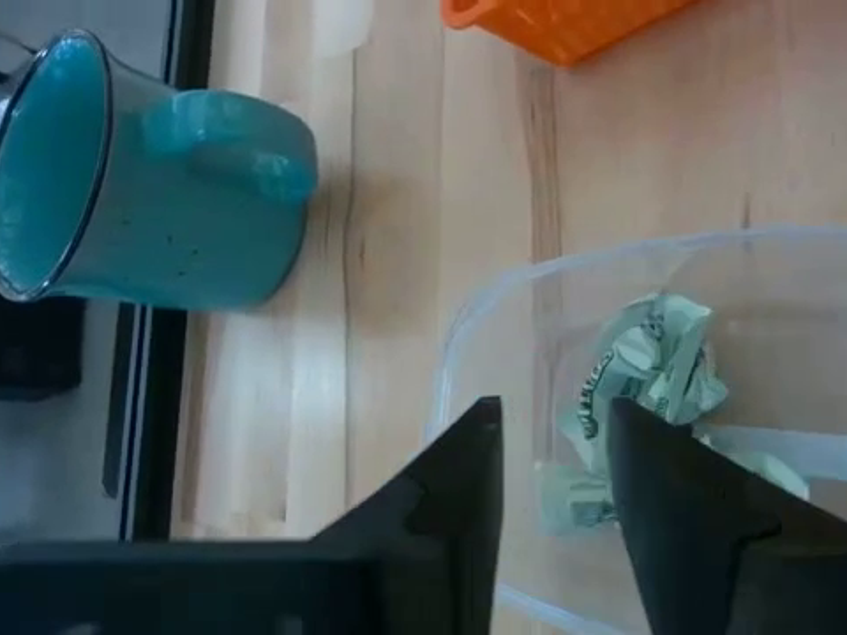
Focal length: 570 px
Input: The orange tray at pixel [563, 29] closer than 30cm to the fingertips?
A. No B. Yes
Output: B. Yes
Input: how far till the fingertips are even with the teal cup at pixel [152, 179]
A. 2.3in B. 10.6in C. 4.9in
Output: C. 4.9in
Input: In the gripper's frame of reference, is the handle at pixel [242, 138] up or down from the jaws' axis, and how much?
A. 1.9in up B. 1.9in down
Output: A. 1.9in up
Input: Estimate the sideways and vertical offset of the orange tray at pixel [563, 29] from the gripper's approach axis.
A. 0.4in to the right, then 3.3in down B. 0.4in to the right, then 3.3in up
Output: B. 0.4in to the right, then 3.3in up
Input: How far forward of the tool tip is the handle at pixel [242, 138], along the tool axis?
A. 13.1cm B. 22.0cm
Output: A. 13.1cm
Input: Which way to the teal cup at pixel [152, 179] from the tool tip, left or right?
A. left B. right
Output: A. left
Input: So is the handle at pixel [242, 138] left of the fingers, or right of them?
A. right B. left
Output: B. left
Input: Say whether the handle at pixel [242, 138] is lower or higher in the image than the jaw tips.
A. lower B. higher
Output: B. higher
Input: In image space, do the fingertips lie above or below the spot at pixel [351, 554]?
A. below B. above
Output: B. above
